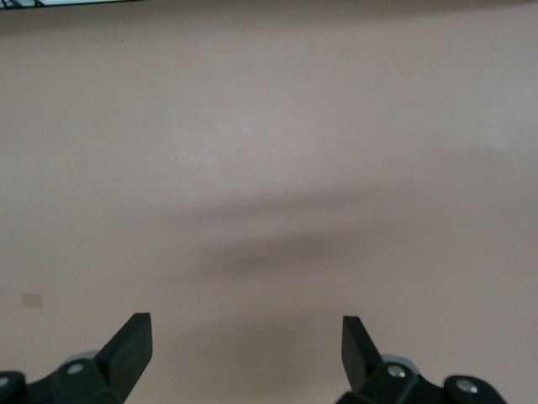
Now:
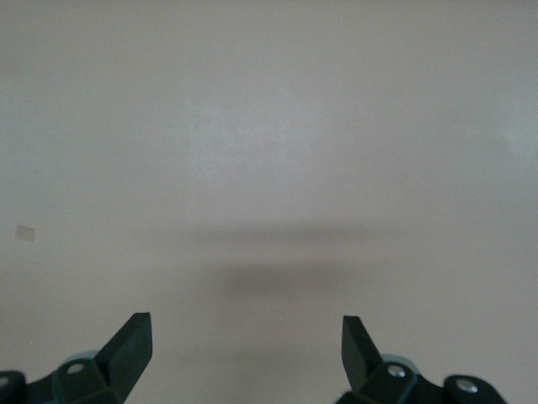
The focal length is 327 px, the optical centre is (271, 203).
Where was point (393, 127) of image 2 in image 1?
[389, 154]
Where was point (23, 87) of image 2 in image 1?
[12, 155]
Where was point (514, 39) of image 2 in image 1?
[499, 54]
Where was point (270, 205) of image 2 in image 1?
[275, 245]
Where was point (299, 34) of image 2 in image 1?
[287, 71]
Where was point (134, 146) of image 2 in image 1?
[133, 201]
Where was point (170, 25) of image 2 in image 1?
[155, 76]
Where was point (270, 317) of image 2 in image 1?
[286, 353]
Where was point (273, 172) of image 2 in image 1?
[275, 212]
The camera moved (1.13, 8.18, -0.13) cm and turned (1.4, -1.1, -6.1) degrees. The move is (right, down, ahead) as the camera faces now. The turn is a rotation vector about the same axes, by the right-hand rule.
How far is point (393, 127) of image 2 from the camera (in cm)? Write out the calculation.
In image 1: (389, 154)
Lens distortion: small
Without the rotation = (389, 154) rotated by (-1.4, 1.1, 6.1) degrees = (400, 175)
Parallax in y = 175 - 127 = 48 px
Pixels from centre = 175 - 203 = -28 px
Depth = (focal length · move down - pixels from centre · move ahead) / parallax = (327 · 8.18 - (-28) · (-0.13)) / 48 = (2674.86 - 3.64) / 48 = 2671.22 / 48 = 55.7 cm
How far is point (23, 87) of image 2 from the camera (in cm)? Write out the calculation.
In image 1: (12, 155)
Lens distortion: small
Without the rotation = (12, 155) rotated by (-1.4, 1.1, 6.1) degrees = (29, 137)
Parallax in y = 137 - 87 = 50 px
Pixels from centre = 137 - 203 = -66 px
Depth = (focal length · move down - pixels from centre · move ahead) / parallax = (327 · 8.18 - (-66) · (-0.13)) / 50 = (2674.86 - 8.58) / 50 = 2666.28 / 50 = 53.3 cm
